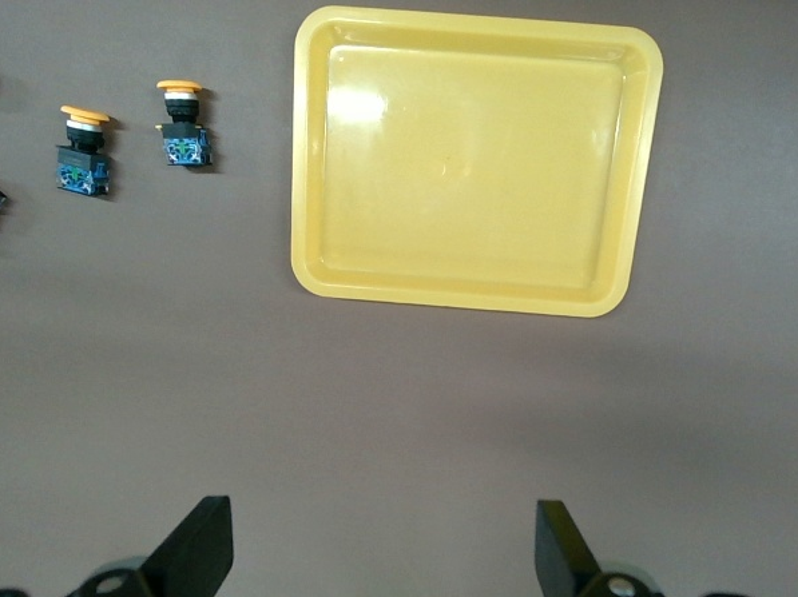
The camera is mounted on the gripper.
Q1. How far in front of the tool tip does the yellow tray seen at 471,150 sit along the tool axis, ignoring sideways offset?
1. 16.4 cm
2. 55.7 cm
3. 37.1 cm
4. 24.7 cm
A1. 3

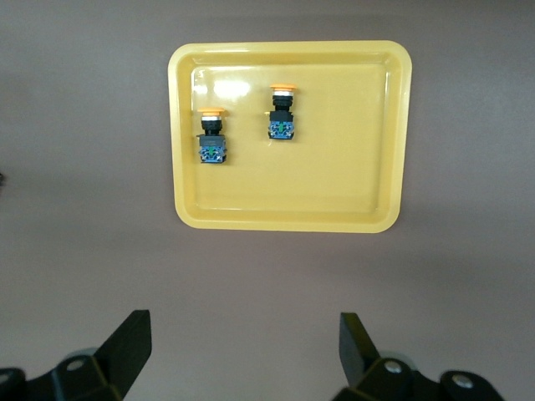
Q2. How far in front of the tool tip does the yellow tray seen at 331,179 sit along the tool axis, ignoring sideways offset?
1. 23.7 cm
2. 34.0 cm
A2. 2

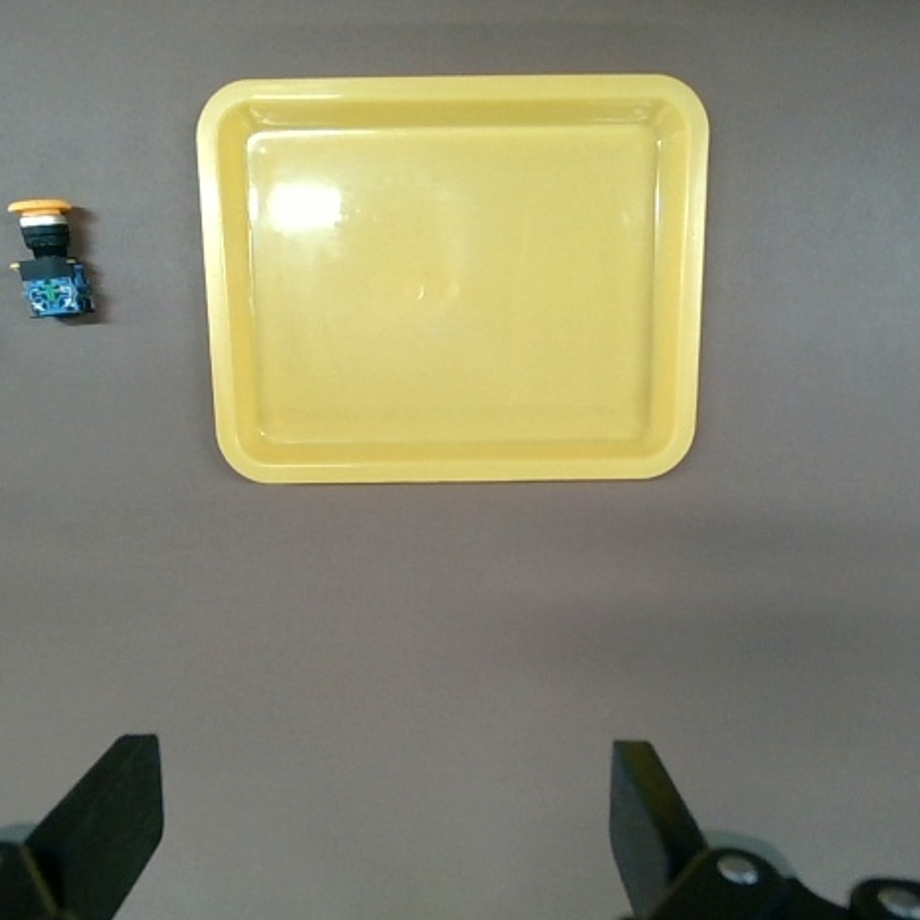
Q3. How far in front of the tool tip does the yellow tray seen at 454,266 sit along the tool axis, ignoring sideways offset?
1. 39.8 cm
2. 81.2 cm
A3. 1

